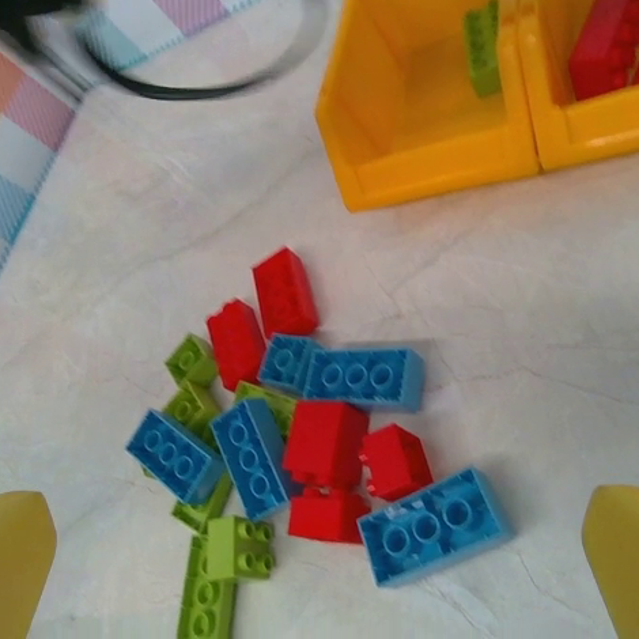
Q: After rotating the image a quarter turn to the right, would the blue brick at (447, 522) sit below or above the red block at (288, 312)?
1. below
2. above
A: 1
Q: With the camera turning leftward, would whatever is at the centre of the current view leave the shot earlier or later than the blue brick at (447, 522)?
1. later
2. earlier
A: 1
Q: To slide the small red studded plastic brick at (393, 456) away from the red block at (288, 312), which way do I push it, left or right, from the camera's view?
1. left
2. right
A: 2
Q: If this photo were turned upside down, which would then appear higher in it: the small red studded plastic brick at (393, 456) or the red block at (288, 312)?
1. the small red studded plastic brick
2. the red block
A: 1
